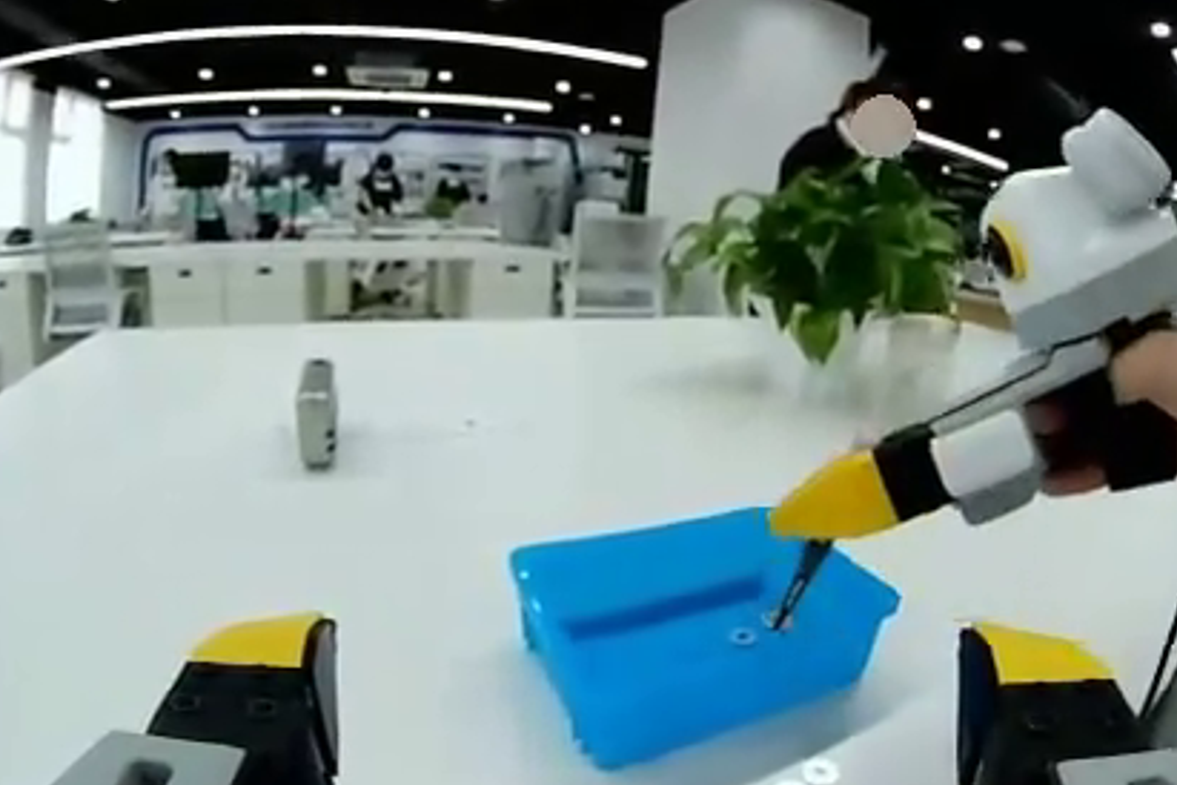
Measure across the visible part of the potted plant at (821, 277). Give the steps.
Physical size ~ 22.9 cm
Edge pixels: (795, 182), (844, 356)
Apparent size = sqrt((844 - 795)**2 + (356 - 182)**2) = 181 px
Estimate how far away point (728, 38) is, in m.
3.216
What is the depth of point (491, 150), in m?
4.920
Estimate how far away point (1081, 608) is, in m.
0.311
